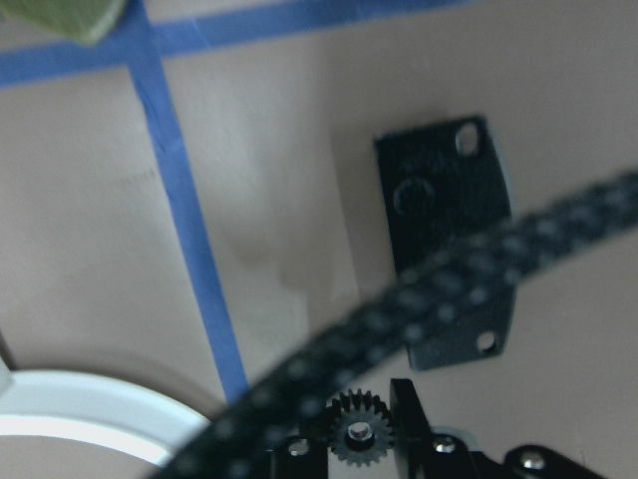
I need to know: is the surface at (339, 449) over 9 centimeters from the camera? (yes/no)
yes
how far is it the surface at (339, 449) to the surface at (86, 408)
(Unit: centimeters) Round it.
It's about 9 centimeters.
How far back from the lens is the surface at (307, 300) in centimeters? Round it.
I'd estimate 17 centimeters.
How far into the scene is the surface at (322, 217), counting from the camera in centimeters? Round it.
16 centimeters from the camera.
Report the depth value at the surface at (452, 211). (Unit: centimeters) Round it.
I'd estimate 15 centimeters.
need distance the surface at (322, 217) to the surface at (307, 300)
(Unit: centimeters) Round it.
I'd say 3 centimeters.
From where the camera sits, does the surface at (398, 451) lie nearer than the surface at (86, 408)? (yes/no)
yes
